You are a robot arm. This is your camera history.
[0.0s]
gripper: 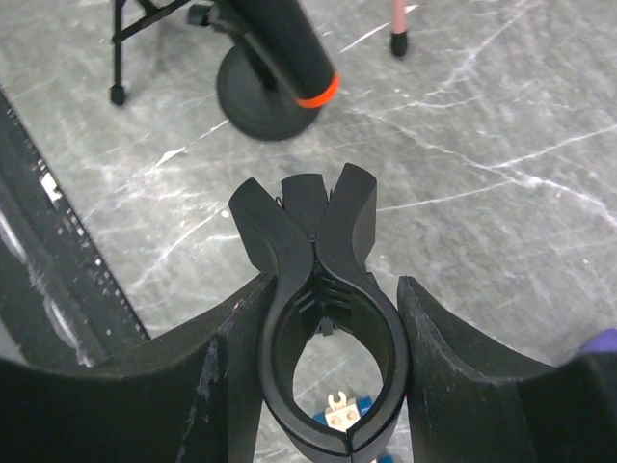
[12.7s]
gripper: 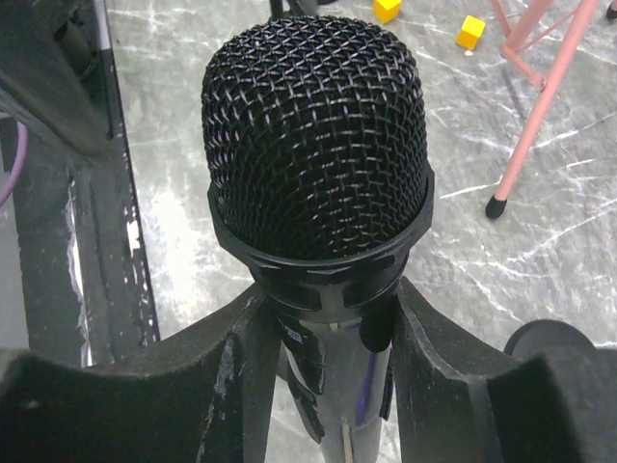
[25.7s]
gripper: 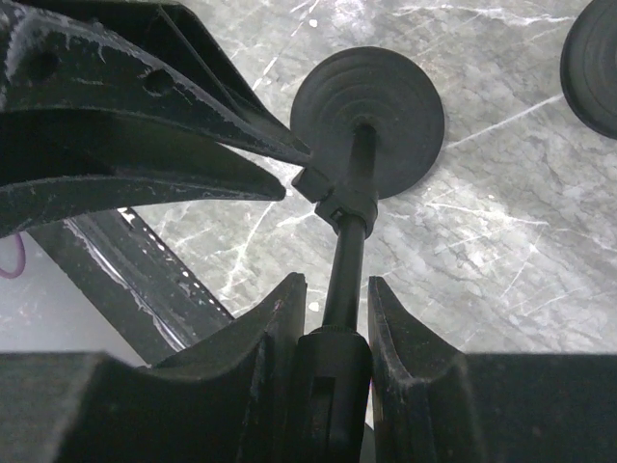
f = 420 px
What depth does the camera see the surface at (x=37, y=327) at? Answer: From the lens, the surface at (x=37, y=327) is about 52.5 centimetres away.
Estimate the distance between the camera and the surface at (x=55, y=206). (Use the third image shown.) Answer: The surface at (x=55, y=206) has a depth from the camera of 13.2 centimetres.
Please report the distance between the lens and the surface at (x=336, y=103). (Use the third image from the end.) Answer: Along the camera's viewing axis, the surface at (x=336, y=103) is 45.0 centimetres out.
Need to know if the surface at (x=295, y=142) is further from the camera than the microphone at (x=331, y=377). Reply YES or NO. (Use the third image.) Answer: YES.
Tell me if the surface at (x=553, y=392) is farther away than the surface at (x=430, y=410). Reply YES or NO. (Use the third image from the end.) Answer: NO.
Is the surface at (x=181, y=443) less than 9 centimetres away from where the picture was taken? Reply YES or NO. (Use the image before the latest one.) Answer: YES.
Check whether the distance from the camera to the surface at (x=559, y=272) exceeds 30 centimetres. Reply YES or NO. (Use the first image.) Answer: YES.
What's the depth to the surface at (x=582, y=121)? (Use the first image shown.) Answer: The estimated depth of the surface at (x=582, y=121) from the camera is 42.5 centimetres.
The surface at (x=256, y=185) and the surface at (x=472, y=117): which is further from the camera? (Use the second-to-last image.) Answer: Depth comparison of the surface at (x=256, y=185) and the surface at (x=472, y=117): the farther is the surface at (x=472, y=117).
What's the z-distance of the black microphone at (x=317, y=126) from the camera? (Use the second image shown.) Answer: The image puts the black microphone at (x=317, y=126) at a depth of 6.9 centimetres.
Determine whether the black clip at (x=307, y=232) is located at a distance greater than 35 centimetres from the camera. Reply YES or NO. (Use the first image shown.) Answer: NO.
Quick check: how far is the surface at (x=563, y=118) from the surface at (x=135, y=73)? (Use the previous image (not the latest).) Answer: The direct distance between the surface at (x=563, y=118) and the surface at (x=135, y=73) works out to 53.2 centimetres.
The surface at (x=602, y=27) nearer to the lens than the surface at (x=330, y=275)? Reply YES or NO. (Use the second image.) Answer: NO.
